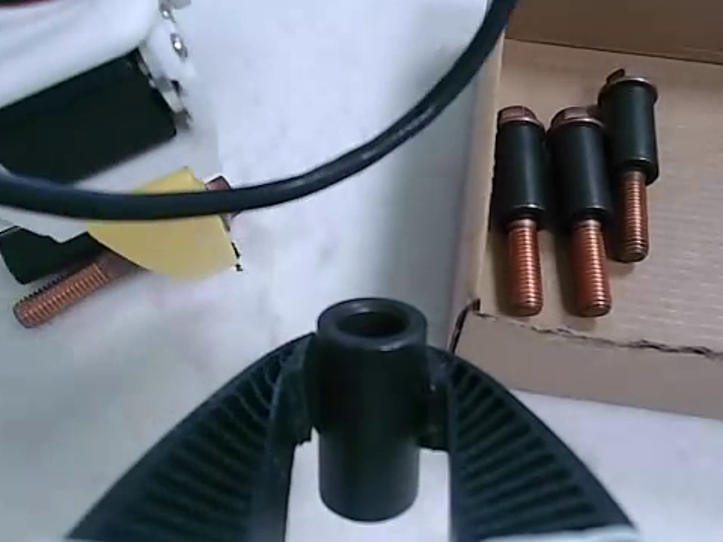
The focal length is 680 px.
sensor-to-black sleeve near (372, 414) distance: 12.0 cm.
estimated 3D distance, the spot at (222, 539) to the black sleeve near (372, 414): 4.2 cm.
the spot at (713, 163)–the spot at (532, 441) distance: 18.4 cm.
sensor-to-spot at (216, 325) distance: 21.4 cm.
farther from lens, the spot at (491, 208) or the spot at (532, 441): The spot at (491, 208).
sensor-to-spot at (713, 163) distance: 23.8 cm.
